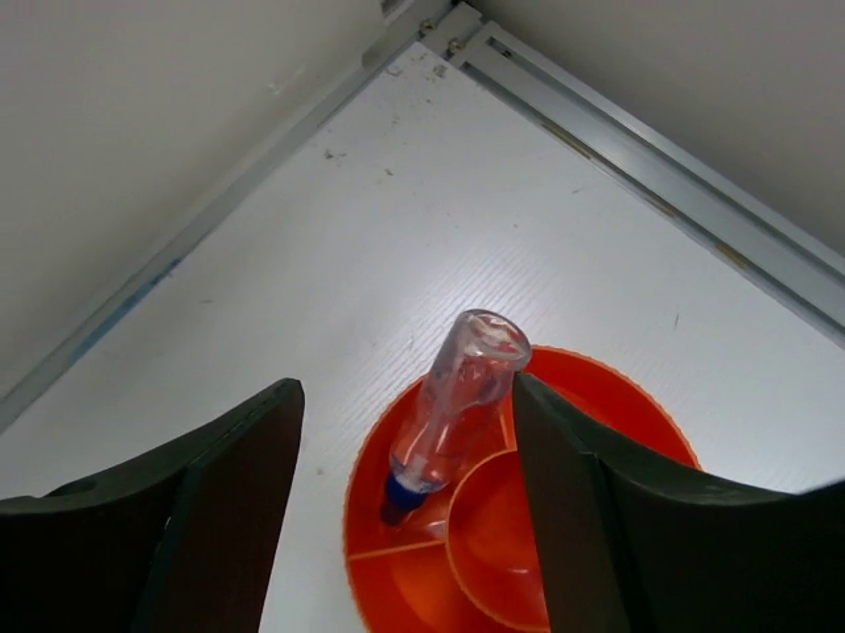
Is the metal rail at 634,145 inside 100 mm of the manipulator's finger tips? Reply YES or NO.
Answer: NO
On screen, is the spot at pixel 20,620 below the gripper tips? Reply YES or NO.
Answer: YES
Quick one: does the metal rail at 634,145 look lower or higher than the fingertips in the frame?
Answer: higher
